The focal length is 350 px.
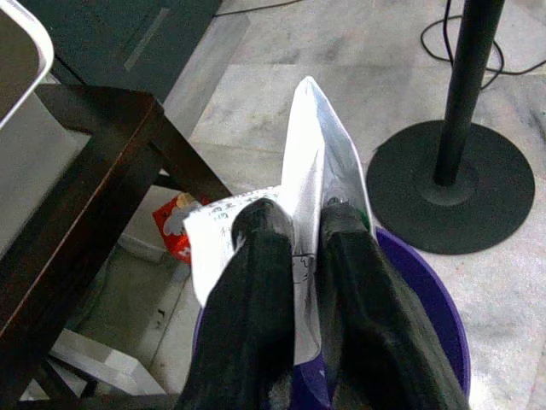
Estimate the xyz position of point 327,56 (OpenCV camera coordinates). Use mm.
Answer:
(144, -382, 927)

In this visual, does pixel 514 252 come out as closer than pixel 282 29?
Yes

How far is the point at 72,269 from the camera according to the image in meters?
0.353

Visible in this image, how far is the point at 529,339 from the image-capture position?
1.828 feet

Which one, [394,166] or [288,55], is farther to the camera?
[288,55]

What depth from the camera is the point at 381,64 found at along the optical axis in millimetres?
864

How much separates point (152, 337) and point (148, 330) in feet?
0.064

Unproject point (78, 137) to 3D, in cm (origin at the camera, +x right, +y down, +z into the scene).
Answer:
(-21.9, -7.0, 38.8)

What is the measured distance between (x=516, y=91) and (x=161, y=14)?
0.907 m

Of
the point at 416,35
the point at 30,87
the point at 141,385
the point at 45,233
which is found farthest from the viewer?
the point at 416,35

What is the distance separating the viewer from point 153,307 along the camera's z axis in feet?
2.535

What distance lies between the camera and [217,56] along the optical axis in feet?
3.497

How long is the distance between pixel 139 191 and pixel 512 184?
643mm

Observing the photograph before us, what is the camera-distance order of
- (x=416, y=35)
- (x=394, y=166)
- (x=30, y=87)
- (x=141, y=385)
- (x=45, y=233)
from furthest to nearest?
(x=416, y=35) > (x=394, y=166) > (x=141, y=385) > (x=45, y=233) > (x=30, y=87)

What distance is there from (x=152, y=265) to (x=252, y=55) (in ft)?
2.148

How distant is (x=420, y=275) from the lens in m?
0.365

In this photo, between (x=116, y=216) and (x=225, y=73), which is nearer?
(x=116, y=216)

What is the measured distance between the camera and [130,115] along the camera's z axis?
1.257ft

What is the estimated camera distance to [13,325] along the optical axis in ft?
1.014

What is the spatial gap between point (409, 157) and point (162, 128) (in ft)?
1.686

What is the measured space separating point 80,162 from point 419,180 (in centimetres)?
59.1

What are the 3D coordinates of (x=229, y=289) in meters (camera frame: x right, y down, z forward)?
(-0.008, 0.017, 0.064)

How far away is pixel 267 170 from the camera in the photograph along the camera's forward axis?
2.712 feet
